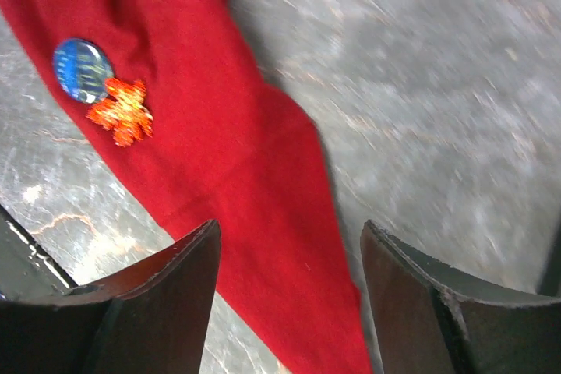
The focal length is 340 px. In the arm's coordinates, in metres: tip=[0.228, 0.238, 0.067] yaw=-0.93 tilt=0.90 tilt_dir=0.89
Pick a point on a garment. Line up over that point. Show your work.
Garment: pixel (227, 167)
Going straight down, the gripper lands at: (316, 214)
Gap right in the image ≈ -0.053 m
Gap up in the image ≈ 0.028 m
Image right, in the arm's axes = (cos(yaw), sin(yaw)) = (cos(-0.93), sin(-0.93)) = (0.598, -0.802)
Image up, in the arm's axes = (-sin(yaw), cos(yaw)) = (0.802, 0.598)
Move = gap right * image right + gap up * image up = -0.053 * (0.598, -0.802) + 0.028 * (0.802, 0.598) = (-0.009, 0.059) m
Goal = tip + move = (0.228, 0.238) + (-0.009, 0.059) = (0.219, 0.297) m
Length of the move = sqrt((-0.009)^2 + 0.059^2) = 0.060 m
Lined up to begin with (within 0.02 m)? 0.060 >= 0.02, so no
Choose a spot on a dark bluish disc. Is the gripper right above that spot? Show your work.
Dark bluish disc: pixel (80, 62)
Going straight down, the gripper lands at: (316, 214)
Gap right in the image ≈ -0.161 m
Gap up in the image ≈ 0.100 m
Image right, in the arm's axes = (cos(yaw), sin(yaw)) = (cos(-0.93), sin(-0.93)) = (0.598, -0.802)
Image up, in the arm's axes = (-sin(yaw), cos(yaw)) = (0.802, 0.598)
Move = gap right * image right + gap up * image up = -0.161 * (0.598, -0.802) + 0.100 * (0.802, 0.598) = (-0.016, 0.189) m
Goal = tip + move = (0.228, 0.238) + (-0.016, 0.189) = (0.212, 0.427) m
Length of the move = sqrt((-0.016)^2 + 0.189^2) = 0.190 m
Lined up (within 0.02 m)? 0.190 >= 0.02, so no
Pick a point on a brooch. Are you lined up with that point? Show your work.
Brooch: pixel (89, 83)
Going straight down, the gripper lands at: (316, 214)
Gap right in the image ≈ -0.158 m
Gap up in the image ≈ 0.086 m
Image right, in the arm's axes = (cos(yaw), sin(yaw)) = (cos(-0.93), sin(-0.93)) = (0.598, -0.802)
Image up, in the arm's axes = (-sin(yaw), cos(yaw)) = (0.802, 0.598)
Move = gap right * image right + gap up * image up = -0.158 * (0.598, -0.802) + 0.086 * (0.802, 0.598) = (-0.026, 0.178) m
Goal = tip + move = (0.228, 0.238) + (-0.026, 0.178) = (0.202, 0.416) m
Length of the move = sqrt((-0.026)^2 + 0.178^2) = 0.180 m
Lined up (within 0.02 m)? 0.180 >= 0.02, so no
